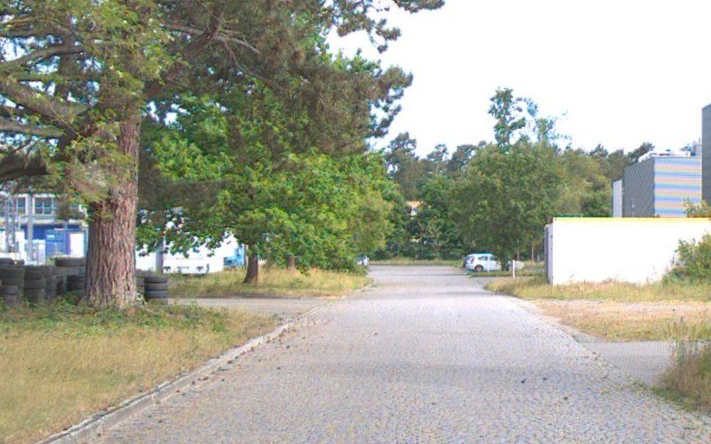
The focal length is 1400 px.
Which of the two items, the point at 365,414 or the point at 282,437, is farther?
the point at 365,414

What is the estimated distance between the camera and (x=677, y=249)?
5189 centimetres

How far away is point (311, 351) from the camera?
23.1 m

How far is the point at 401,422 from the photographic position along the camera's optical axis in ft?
42.7

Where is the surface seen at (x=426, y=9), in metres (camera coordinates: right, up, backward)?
(1.51, 4.27, -29.65)

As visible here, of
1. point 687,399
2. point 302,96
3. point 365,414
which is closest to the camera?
point 365,414

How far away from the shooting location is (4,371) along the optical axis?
15.1 metres

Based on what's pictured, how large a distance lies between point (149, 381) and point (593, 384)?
527cm

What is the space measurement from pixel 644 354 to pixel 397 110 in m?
12.2

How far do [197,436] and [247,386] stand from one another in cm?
469

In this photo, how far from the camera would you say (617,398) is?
15.4 meters

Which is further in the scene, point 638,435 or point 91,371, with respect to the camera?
point 91,371

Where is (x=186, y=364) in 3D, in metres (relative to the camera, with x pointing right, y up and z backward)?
(-2.22, -1.81, -18.83)

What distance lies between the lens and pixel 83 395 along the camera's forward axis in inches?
556

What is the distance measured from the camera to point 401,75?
3265 centimetres

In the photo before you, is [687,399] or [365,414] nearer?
[365,414]

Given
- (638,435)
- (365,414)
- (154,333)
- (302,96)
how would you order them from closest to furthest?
(638,435) < (365,414) < (154,333) < (302,96)

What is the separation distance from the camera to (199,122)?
51.2 meters

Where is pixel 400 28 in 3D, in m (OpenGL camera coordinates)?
(0.92, 3.74, -28.34)

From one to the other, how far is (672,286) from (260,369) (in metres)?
32.1

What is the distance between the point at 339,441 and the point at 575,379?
642cm

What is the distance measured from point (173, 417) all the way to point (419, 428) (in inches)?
117

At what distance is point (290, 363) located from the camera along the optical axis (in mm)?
20183
